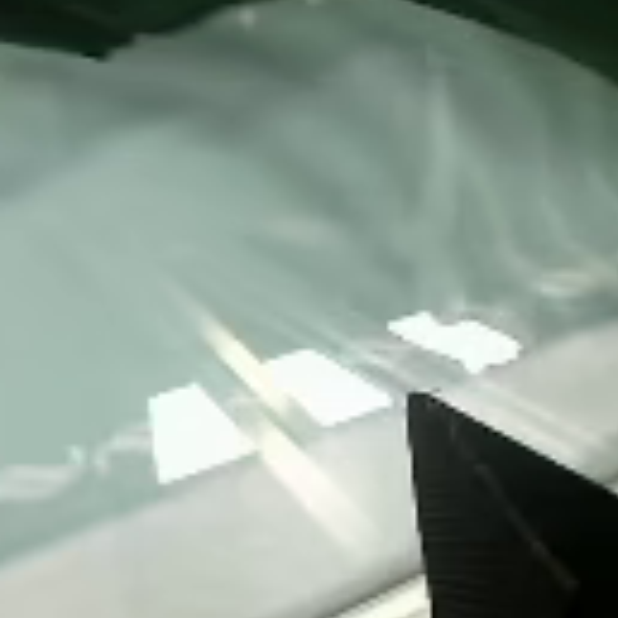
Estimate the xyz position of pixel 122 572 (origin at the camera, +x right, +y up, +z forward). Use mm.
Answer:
(-48, -68, 296)

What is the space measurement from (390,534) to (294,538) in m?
0.035

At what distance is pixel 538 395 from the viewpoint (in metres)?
0.366

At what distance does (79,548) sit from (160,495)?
0.081ft

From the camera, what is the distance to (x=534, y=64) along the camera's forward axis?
32.4 centimetres

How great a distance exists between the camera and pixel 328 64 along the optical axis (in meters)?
0.286

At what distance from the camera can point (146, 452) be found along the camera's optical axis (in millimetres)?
291

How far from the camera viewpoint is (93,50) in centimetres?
25.0

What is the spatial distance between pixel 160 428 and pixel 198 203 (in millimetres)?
59

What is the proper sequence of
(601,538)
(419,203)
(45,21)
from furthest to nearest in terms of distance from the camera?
(419,203) → (45,21) → (601,538)

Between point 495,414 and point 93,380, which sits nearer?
point 93,380

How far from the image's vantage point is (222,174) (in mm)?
279

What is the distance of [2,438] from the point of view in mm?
266

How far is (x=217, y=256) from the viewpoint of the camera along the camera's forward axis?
285 millimetres

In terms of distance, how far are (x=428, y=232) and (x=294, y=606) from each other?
0.371ft

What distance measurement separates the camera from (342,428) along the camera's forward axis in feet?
1.066

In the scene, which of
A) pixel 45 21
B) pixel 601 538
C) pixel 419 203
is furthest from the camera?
pixel 419 203

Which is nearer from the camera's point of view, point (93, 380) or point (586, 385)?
point (93, 380)

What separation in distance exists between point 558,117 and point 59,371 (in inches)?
6.35

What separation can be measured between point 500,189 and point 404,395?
6.4 cm

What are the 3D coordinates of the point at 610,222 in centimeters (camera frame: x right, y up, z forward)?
(9.2, 2.7, 36.1)

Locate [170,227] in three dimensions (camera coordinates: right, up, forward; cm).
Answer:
(-3.3, 2.0, 27.5)

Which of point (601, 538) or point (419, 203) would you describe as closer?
point (601, 538)
